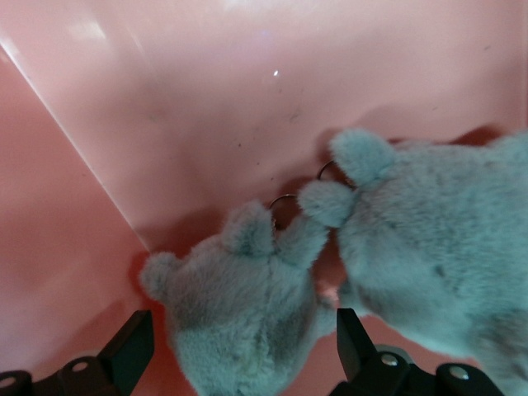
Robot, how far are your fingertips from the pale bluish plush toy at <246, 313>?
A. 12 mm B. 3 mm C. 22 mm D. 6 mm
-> C. 22 mm
